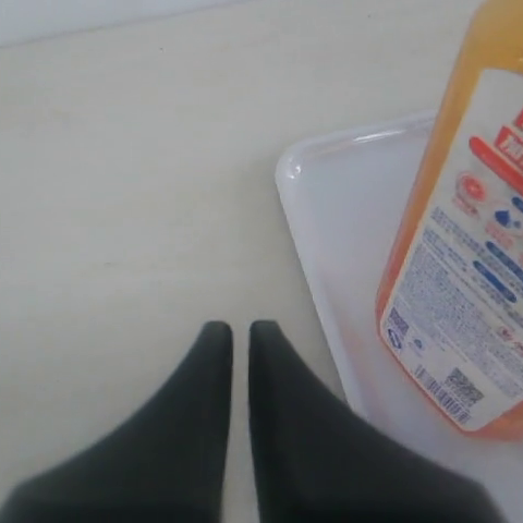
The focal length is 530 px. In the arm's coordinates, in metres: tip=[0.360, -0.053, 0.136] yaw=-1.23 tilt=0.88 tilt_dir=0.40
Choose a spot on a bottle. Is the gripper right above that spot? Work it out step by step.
Bottle: at (486, 296)
Spot straight below the gripper: (271, 471)
Error right in the picture ≈ 0.075 m
Error up in the picture ≈ 0.039 m
Picture right, in the arm's axes = (cos(yaw), sin(yaw)) = (cos(-1.23), sin(-1.23)) = (0.334, -0.942)
Picture up, in the arm's axes = (-sin(yaw), cos(yaw)) = (0.942, 0.334)
Move = error right × picture right + error up × picture up = 0.075 × (0.334, -0.942) + 0.039 × (0.942, 0.334) = (0.062, -0.058) m
New position = tip + move = (0.360, -0.053) + (0.062, -0.058) = (0.422, -0.111) m
Distance to move = √(0.062² + (-0.058)²) = 0.085 m
Lined up (within 0.02 m)? 0.085 ≥ 0.02, so no
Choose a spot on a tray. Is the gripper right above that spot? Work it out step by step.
Tray: at (343, 182)
Spot straight below the gripper: (271, 471)
Error right in the picture ≈ 0.052 m
Error up in the picture ≈ 0.174 m
Picture right, in the arm's axes = (cos(yaw), sin(yaw)) = (cos(-1.23), sin(-1.23)) = (0.334, -0.942)
Picture up, in the arm's axes = (-sin(yaw), cos(yaw)) = (0.942, 0.334)
Move = error right × picture right + error up × picture up = 0.052 × (0.334, -0.942) + 0.174 × (0.942, 0.334) = (0.181, 0.009) m
New position = tip + move = (0.360, -0.053) + (0.181, 0.009) = (0.541, -0.044) m
Distance to move = √(0.181² + 0.009²) = 0.181 m
Lined up (within 0.02 m)? 0.181 ≥ 0.02, so no
